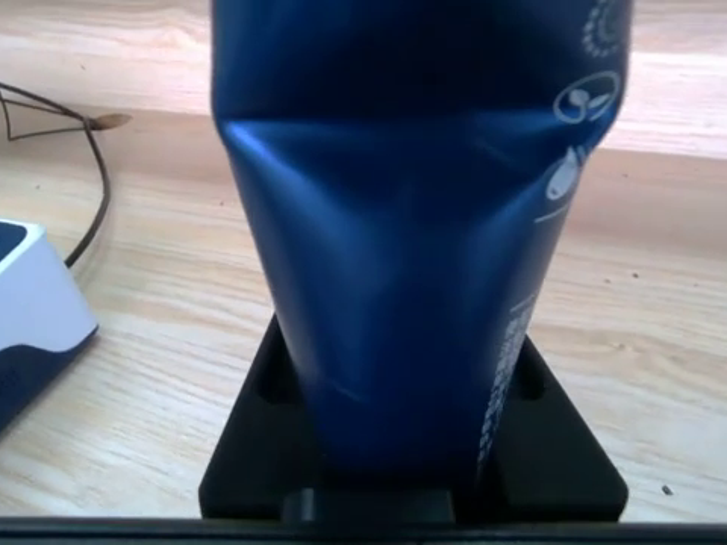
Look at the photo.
Are the camera and pixel (152, 173) less than 60 centimetres apart? Return a boolean.

True

Are the camera and pixel (126, 150) less than 20 centimetres apart? Return a boolean.

False

Are the camera and pixel (232, 302) less than 20 centimetres apart? Return a boolean.

False

